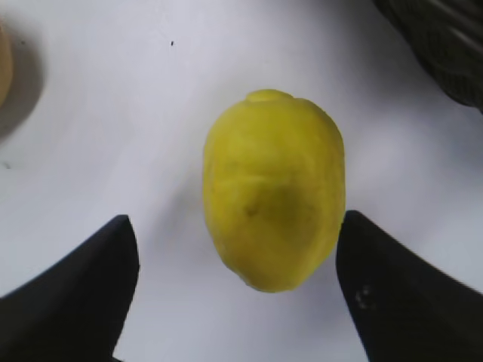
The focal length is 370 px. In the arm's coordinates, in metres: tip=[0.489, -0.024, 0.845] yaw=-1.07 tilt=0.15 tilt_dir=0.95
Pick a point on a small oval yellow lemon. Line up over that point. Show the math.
Small oval yellow lemon: pixel (273, 188)
Going straight down, the gripper lands at: (241, 227)
Error right in the picture: about 0.011 m
Error up in the picture: about 0.014 m
Picture right, in the arm's axes = (cos(yaw), sin(yaw)) = (cos(-1.07), sin(-1.07)) = (0.480, -0.877)
Picture up, in the arm's axes = (-sin(yaw), cos(yaw)) = (0.877, 0.480)
Move = error right * picture right + error up * picture up = 0.011 * (0.480, -0.877) + 0.014 * (0.877, 0.480) = (0.018, -0.003) m
Target = tip + move = (0.489, -0.024) + (0.018, -0.003) = (0.507, -0.027) m
Distance to move = sqrt(0.018^2 + (-0.003)^2) = 0.018 m
Lined up already (within 0.02 m)? 0.018 < 0.02, so yes
